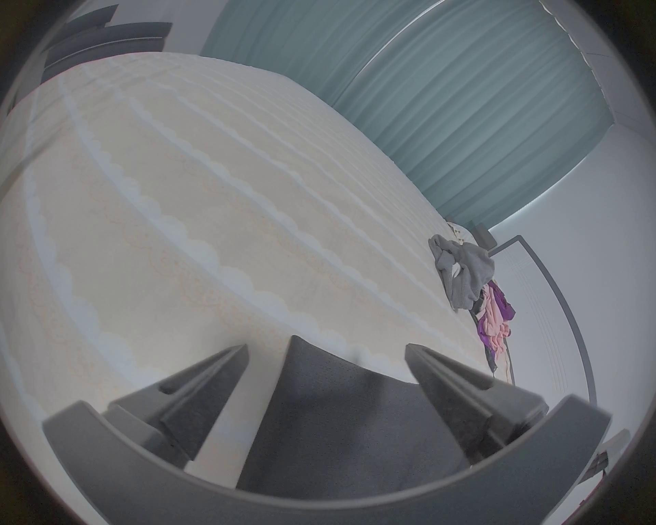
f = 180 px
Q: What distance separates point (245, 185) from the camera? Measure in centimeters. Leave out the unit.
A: 15.2
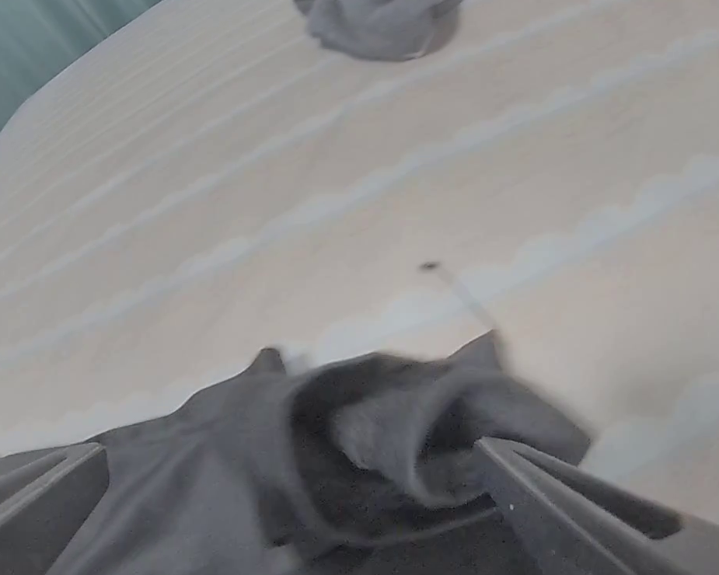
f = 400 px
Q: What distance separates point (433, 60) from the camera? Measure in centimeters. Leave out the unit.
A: 24.6
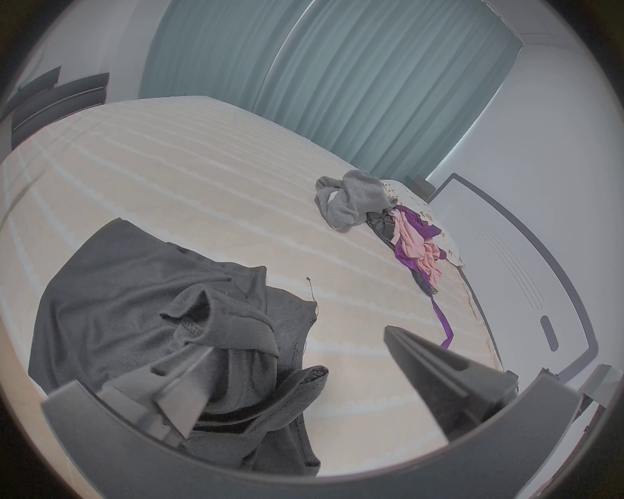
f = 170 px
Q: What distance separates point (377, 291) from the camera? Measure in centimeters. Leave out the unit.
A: 31.1
